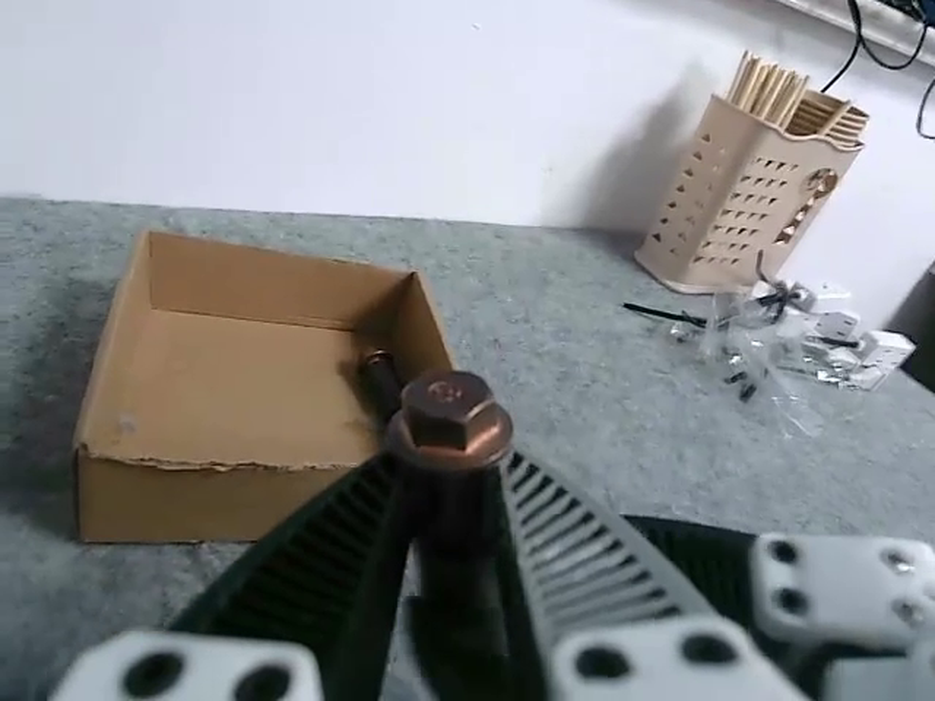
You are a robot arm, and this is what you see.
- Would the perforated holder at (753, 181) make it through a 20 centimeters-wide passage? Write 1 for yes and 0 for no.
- 1
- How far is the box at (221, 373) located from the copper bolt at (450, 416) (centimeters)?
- That's roughly 24.2 centimeters.
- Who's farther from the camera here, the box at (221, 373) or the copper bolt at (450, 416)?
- It's the box.
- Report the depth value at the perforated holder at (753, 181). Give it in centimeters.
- 57.5 centimeters from the camera.
